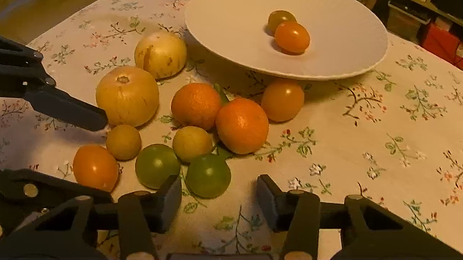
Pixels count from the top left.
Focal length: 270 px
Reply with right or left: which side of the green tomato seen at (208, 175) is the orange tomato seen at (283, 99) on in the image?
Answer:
right
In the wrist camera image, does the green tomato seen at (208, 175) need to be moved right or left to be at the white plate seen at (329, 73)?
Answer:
right
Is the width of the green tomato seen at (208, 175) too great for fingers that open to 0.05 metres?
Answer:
no
